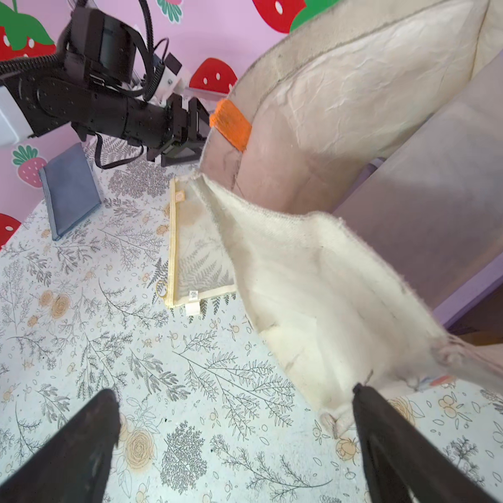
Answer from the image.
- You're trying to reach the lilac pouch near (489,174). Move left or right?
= right
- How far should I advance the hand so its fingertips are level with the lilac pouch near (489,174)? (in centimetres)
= 15
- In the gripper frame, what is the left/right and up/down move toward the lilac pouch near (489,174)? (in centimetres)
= right 19 and up 4
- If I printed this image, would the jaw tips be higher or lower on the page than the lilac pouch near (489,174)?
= lower
